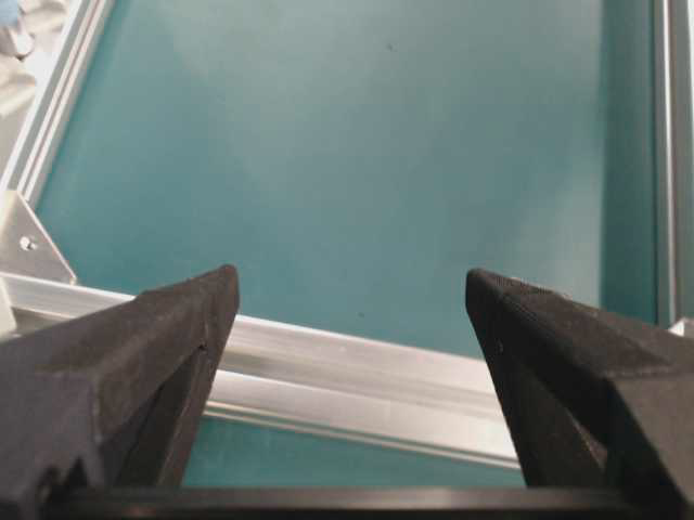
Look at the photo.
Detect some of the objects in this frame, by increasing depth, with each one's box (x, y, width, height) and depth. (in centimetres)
1. silver aluminum rail: [0, 273, 518, 195]; 21.9 cm
2. metal corner bracket: [0, 191, 77, 93]; 22.2 cm

